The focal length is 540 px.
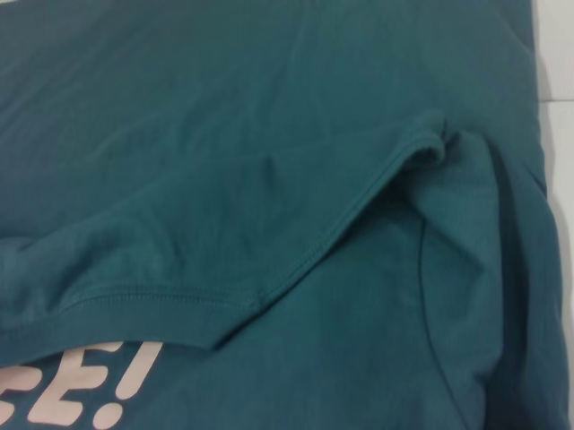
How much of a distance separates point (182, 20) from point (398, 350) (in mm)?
347

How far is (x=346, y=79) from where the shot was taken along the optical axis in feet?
1.172

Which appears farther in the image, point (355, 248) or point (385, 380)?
point (355, 248)

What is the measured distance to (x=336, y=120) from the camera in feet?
1.105

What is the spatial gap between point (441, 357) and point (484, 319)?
2.3 cm

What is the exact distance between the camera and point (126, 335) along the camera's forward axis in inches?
11.16

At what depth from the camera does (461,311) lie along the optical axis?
0.232m

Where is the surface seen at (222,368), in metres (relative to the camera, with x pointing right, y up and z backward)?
(-0.032, -0.071, -0.255)

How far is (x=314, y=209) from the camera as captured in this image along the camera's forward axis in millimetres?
295

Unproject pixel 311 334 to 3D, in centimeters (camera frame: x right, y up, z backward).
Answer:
(0.9, -5.3, -24.7)

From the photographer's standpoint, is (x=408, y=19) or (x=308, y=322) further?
(x=408, y=19)

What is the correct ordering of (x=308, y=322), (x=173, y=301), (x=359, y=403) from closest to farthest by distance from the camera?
(x=359, y=403)
(x=308, y=322)
(x=173, y=301)

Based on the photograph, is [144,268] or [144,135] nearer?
[144,268]

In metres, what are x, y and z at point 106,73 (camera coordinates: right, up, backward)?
(-0.150, 0.116, -0.442)

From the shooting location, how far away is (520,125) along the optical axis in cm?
29.3

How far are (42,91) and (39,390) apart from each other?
27.1 cm

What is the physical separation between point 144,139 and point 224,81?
0.232ft

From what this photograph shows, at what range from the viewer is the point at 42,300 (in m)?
0.315

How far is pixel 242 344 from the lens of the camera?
0.260 metres

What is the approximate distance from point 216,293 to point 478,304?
5.10 inches

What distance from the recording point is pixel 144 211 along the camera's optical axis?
0.335 meters

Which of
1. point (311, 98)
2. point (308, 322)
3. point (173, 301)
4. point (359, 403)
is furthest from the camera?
point (311, 98)

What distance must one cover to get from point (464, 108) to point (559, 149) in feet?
0.186
